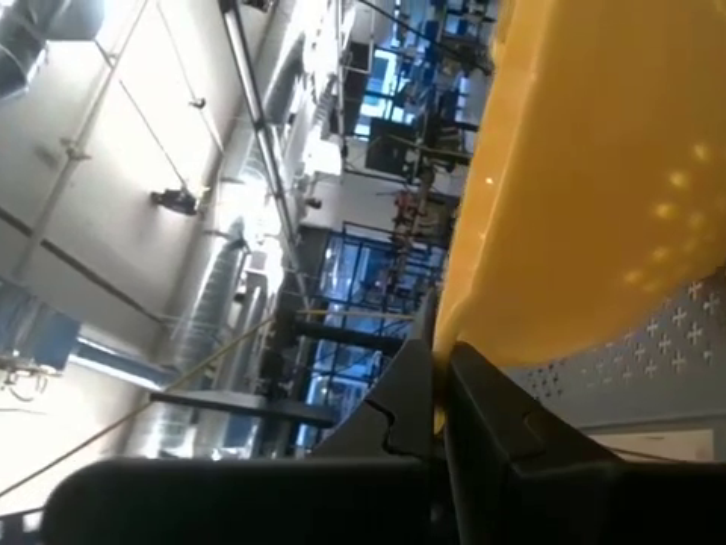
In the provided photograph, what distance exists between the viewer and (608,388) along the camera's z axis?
202 millimetres

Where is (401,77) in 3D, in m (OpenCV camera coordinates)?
(0.376, -1.843, 4.638)

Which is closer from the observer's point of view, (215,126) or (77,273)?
(77,273)

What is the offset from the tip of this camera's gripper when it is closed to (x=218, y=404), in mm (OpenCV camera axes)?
(-308, 249, 902)

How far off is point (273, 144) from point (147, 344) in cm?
210.1

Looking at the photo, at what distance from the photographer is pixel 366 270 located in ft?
16.332

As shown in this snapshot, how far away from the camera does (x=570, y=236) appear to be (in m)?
0.105

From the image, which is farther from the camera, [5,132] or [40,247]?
[40,247]

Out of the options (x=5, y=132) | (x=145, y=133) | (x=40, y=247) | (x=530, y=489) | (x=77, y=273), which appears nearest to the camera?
(x=530, y=489)

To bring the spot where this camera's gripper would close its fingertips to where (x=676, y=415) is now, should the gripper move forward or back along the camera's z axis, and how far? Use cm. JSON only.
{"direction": "forward", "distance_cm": 4.5}

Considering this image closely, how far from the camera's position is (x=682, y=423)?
0.495 feet

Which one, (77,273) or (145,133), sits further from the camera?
(145,133)

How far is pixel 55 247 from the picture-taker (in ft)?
10.494

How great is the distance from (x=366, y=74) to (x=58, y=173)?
2750 millimetres

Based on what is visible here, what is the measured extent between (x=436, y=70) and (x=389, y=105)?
54.5 cm

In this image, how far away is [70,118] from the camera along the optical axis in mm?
3137

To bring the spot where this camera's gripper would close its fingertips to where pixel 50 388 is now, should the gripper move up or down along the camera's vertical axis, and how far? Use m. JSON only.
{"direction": "down", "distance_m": 0.700}

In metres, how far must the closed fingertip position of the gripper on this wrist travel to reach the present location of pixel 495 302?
0.017

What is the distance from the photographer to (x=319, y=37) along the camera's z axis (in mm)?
4732

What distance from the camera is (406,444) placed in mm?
61

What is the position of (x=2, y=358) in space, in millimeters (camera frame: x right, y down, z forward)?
(-1747, 417, 2483)

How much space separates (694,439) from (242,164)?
4.781 meters

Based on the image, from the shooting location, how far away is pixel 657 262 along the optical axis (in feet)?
0.369

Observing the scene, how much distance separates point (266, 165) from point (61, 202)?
1.921m

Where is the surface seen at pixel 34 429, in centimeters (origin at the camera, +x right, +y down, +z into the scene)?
(-199.2, 95.3, 308.7)

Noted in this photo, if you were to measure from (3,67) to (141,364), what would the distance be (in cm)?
235.3

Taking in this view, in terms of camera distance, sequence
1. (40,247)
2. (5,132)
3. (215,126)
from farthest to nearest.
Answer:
1. (215,126)
2. (40,247)
3. (5,132)
